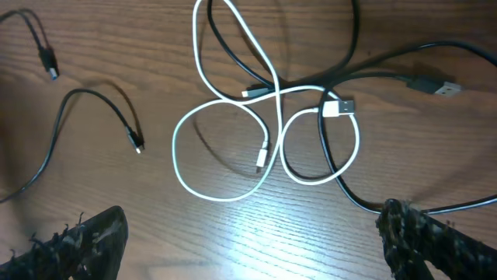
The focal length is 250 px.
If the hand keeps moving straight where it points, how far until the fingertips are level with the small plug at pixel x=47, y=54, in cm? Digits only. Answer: 28.3
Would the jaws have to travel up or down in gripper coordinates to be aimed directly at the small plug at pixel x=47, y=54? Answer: up
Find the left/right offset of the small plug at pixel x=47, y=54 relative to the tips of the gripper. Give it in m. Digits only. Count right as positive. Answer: -0.273
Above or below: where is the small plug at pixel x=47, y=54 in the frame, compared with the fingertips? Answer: above
